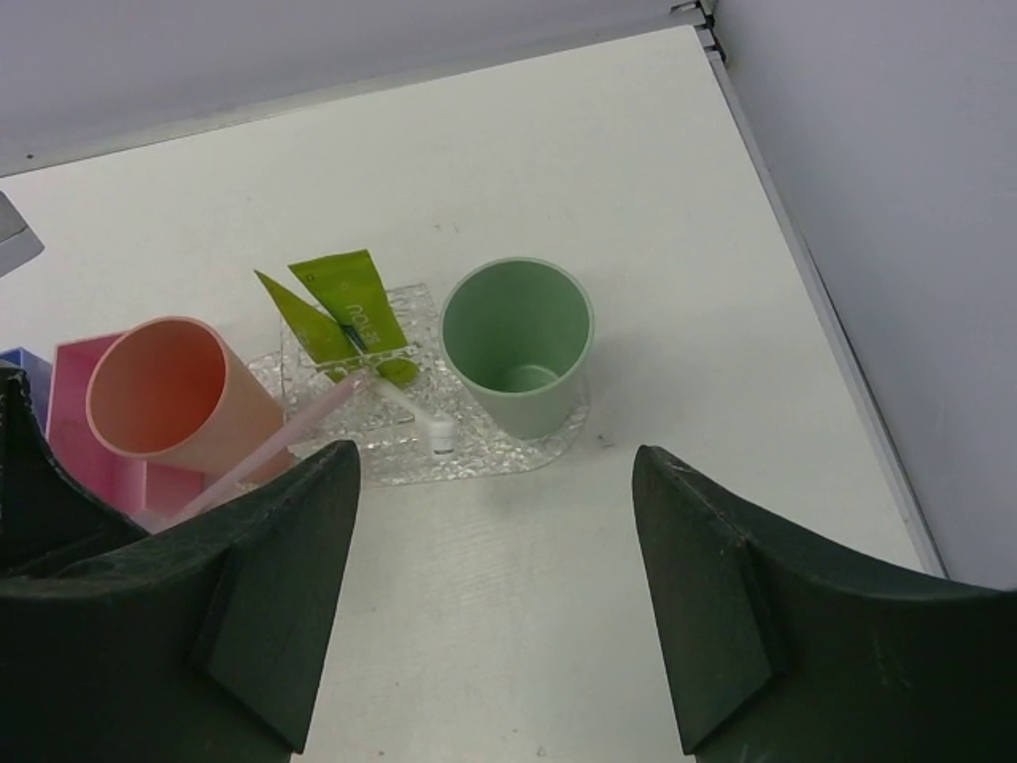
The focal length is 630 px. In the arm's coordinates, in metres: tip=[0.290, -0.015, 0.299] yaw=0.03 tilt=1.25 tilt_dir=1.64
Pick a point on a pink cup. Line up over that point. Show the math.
Pink cup: pixel (170, 401)
Going straight down, the gripper lands at: (544, 570)
Gap right in the image ≈ -0.244 m
Gap up in the image ≈ 0.102 m
Image right, in the arm's axes = (cos(yaw), sin(yaw)) = (cos(0.03), sin(0.03)) = (1.000, 0.030)
Image up, in the arm's axes = (-sin(yaw), cos(yaw)) = (-0.030, 1.000)
Move = gap right × image right + gap up × image up = -0.244 × (1.000, 0.030) + 0.102 × (-0.030, 1.000) = (-0.247, 0.095) m
Target = tip + move = (0.290, -0.015) + (-0.247, 0.095) = (0.043, 0.080) m
Length of the move = √((-0.247)² + 0.095²) = 0.265 m
Lined up before moving (within 0.02 m)? 0.265 ≥ 0.02, so no
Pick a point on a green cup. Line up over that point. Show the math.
Green cup: pixel (517, 318)
Going straight down, the gripper lands at: (544, 570)
Gap right in the image ≈ -0.012 m
Gap up in the image ≈ 0.155 m
Image right, in the arm's axes = (cos(yaw), sin(yaw)) = (cos(0.03), sin(0.03)) = (1.000, 0.030)
Image up, in the arm's axes = (-sin(yaw), cos(yaw)) = (-0.030, 1.000)
Move = gap right × image right + gap up × image up = -0.012 × (1.000, 0.030) + 0.155 × (-0.030, 1.000) = (-0.017, 0.155) m
Target = tip + move = (0.290, -0.015) + (-0.017, 0.155) = (0.273, 0.140) m
Length of the move = √((-0.017)² + 0.155²) = 0.156 m
Lined up before moving (within 0.02 m)? 0.156 ≥ 0.02, so no
